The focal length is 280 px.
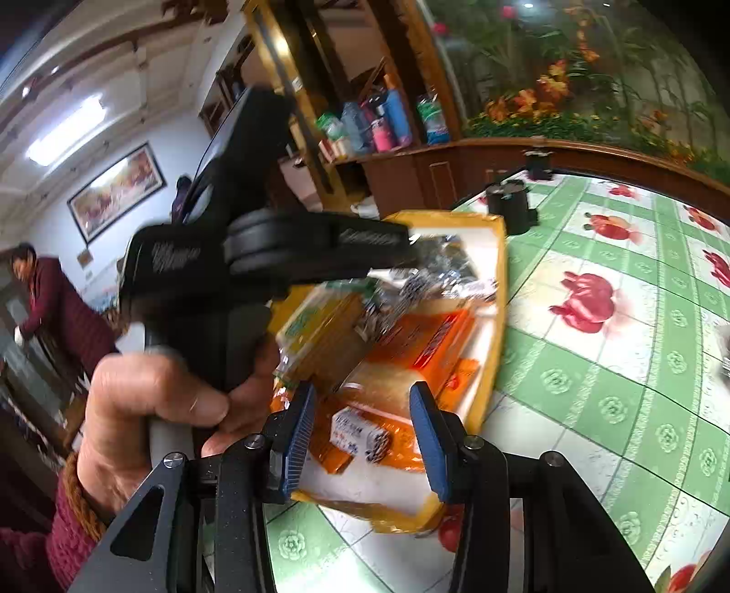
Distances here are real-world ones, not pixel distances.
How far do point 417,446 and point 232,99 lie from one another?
4.025 m

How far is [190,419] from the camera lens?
9.0 centimetres

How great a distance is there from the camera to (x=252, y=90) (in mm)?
91

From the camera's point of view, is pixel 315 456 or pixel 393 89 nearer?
pixel 315 456

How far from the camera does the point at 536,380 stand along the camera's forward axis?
6.38 inches

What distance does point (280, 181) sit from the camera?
3.395m

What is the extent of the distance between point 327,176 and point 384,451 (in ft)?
7.329

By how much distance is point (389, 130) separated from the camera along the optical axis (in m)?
1.350

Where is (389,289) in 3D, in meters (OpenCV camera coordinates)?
(0.026, -0.022, 0.245)

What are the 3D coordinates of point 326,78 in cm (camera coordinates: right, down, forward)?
(-26.3, -181.3, 157.1)

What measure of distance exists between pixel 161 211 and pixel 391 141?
416.6 cm

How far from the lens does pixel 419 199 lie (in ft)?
4.729

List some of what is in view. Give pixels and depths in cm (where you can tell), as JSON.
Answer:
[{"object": "orange cracker pack", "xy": [424, 346], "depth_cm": 17.3}, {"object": "person", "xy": [49, 310]}]

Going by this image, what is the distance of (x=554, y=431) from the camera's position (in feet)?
0.427

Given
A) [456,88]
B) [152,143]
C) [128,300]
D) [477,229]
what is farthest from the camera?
[152,143]

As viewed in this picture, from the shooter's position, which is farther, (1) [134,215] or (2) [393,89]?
(1) [134,215]

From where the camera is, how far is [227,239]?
0.274 ft

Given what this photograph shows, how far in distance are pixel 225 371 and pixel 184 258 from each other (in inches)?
2.12
